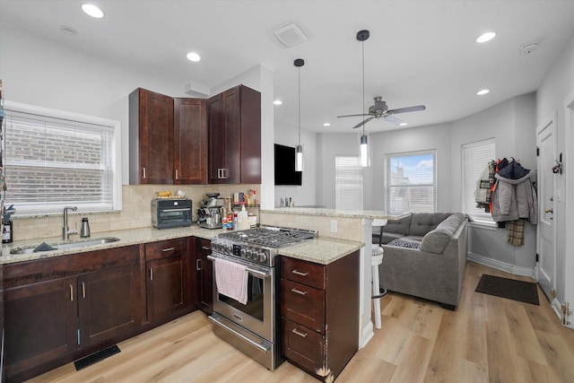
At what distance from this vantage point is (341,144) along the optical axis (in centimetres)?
648

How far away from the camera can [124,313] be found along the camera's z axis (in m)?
2.26

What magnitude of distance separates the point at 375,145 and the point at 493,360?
5239 millimetres

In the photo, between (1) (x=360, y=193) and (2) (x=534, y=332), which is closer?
(2) (x=534, y=332)

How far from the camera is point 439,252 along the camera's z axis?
294cm

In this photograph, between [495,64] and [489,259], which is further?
[489,259]

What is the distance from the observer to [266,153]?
10.0ft

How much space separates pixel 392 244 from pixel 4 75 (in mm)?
4713

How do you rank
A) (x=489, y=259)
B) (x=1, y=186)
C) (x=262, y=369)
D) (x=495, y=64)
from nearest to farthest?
(x=1, y=186) < (x=262, y=369) < (x=495, y=64) < (x=489, y=259)

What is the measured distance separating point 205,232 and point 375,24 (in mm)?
2625

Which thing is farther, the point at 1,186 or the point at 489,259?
the point at 489,259

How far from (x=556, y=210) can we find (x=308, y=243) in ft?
9.71

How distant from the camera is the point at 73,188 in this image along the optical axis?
2633mm

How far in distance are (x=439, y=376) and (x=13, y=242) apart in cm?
366

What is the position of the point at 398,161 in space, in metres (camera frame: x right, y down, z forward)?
(2.78, -0.74, 6.31)

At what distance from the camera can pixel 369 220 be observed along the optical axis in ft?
7.33

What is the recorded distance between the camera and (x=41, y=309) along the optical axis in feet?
6.10

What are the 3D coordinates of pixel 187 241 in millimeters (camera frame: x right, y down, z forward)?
(-1055, 535, 2695)

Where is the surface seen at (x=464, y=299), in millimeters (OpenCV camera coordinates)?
(2239, 1361, 3201)

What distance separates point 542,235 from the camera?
3529 millimetres

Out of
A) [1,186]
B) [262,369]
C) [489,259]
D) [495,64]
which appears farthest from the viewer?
[489,259]

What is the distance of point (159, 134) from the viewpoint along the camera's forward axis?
2.88m

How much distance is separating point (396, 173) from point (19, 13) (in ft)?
21.6
